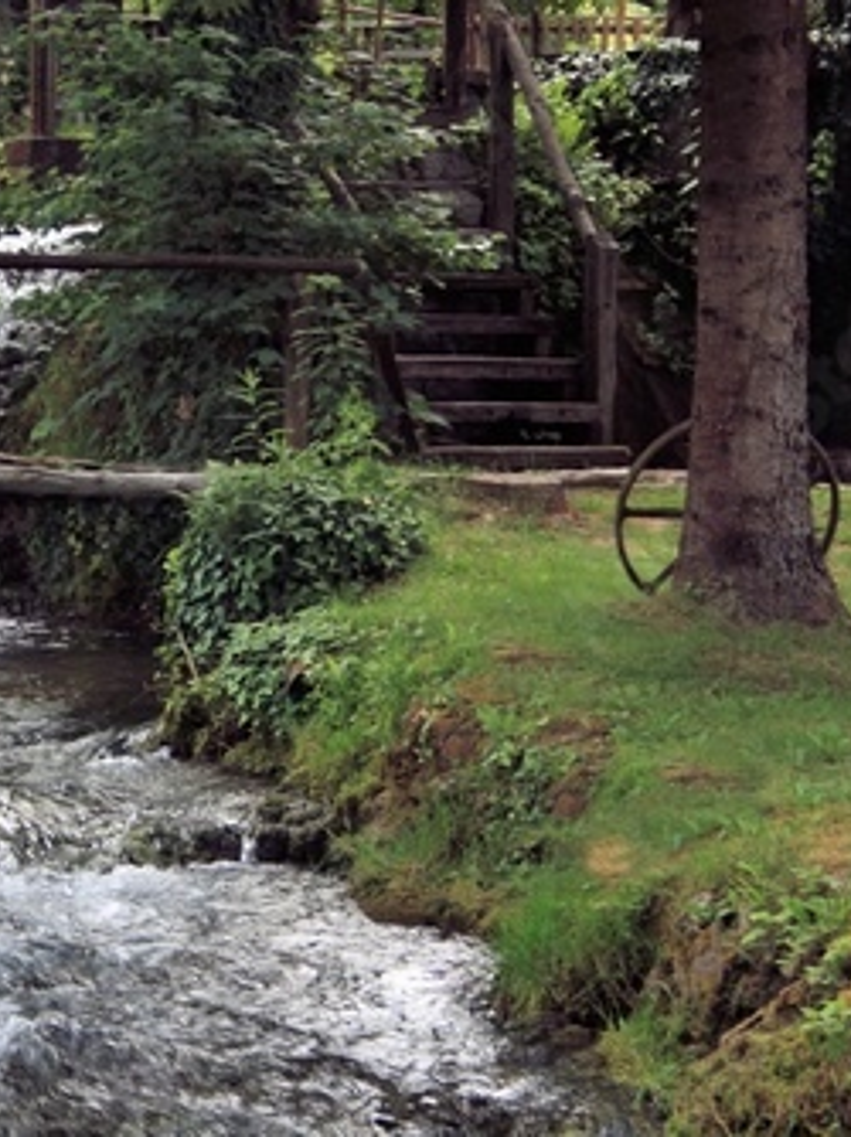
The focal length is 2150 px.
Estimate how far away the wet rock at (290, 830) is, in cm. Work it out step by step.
Endpoints: (251, 830), (330, 829)
Physical size ~ 27.1 cm
Apparent size = sqrt((330 - 251)**2 + (830 - 829)**2) = 79 px
Depth = focal length * physical size / apparent size = 2150 * 27.1 / 79 = 737.5 cm
